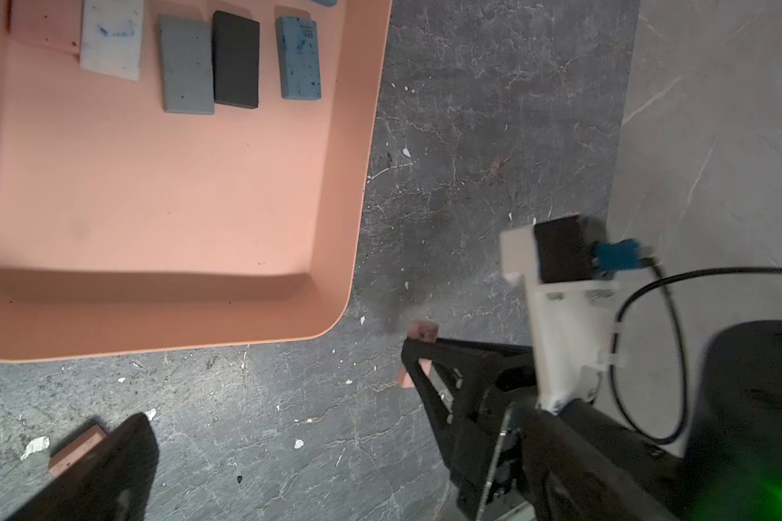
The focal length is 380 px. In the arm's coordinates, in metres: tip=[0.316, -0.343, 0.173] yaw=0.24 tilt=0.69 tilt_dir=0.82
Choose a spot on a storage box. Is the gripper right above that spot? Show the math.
Storage box: pixel (153, 197)
Where the gripper would land: (191, 295)
Error right in the picture ≈ -0.018 m
Error up in the picture ≈ 0.054 m
Picture right, in the arm's axes = (cos(yaw), sin(yaw)) = (cos(0.24), sin(0.24)) = (0.971, 0.238)
Picture up, in the arm's axes = (-sin(yaw), cos(yaw)) = (-0.238, 0.971)
Move = error right × picture right + error up × picture up = -0.018 × (0.971, 0.238) + 0.054 × (-0.238, 0.971) = (-0.030, 0.048) m
Goal = tip + move = (0.316, -0.343) + (-0.030, 0.048) = (0.286, -0.295) m
Distance to move = √((-0.030)² + 0.048²) = 0.057 m
Lined up (within 0.02 m)? 0.057 ≥ 0.02, so no
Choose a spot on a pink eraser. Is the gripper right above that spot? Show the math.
Pink eraser: pixel (422, 330)
Where the gripper would land: (191, 295)
Error right in the picture ≈ 0.142 m
Error up in the picture ≈ -0.037 m
Picture right, in the arm's axes = (cos(yaw), sin(yaw)) = (cos(0.24), sin(0.24)) = (0.971, 0.238)
Picture up, in the arm's axes = (-sin(yaw), cos(yaw)) = (-0.238, 0.971)
Move = error right × picture right + error up × picture up = 0.142 × (0.971, 0.238) + (-0.037) × (-0.238, 0.971) = (0.147, -0.002) m
Goal = tip + move = (0.316, -0.343) + (0.147, -0.002) = (0.463, -0.345) m
Distance to move = √(0.147² + (-0.002)²) = 0.147 m
Lined up (within 0.02 m)? 0.147 ≥ 0.02, so no
